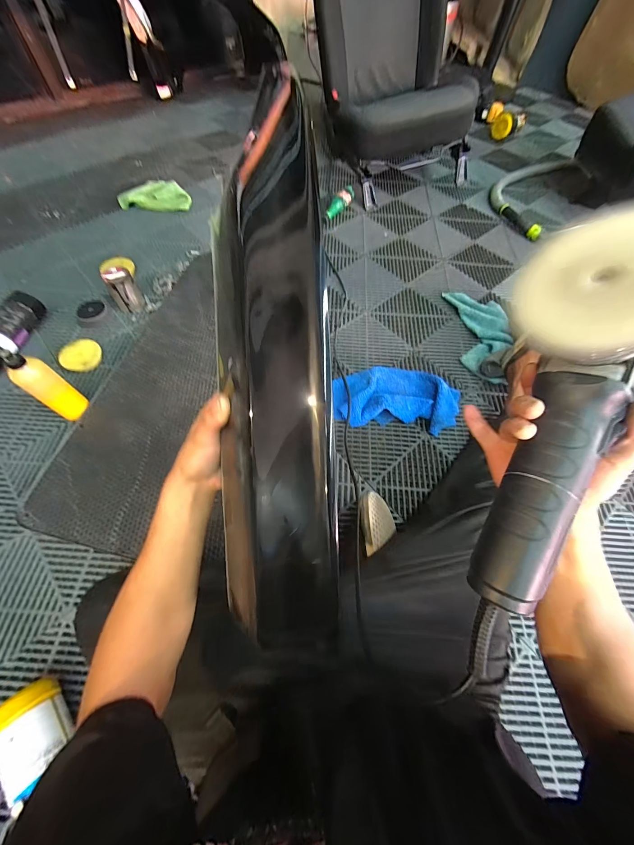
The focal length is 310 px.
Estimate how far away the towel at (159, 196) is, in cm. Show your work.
Edges: (117, 196), (190, 196)
Actual size ≈ 28.1 cm
Apparent size = 190 - 117 = 73 px
Depth = focal length * actual size / apparent size = 310 * 28.1 / 73 = 119.3 cm
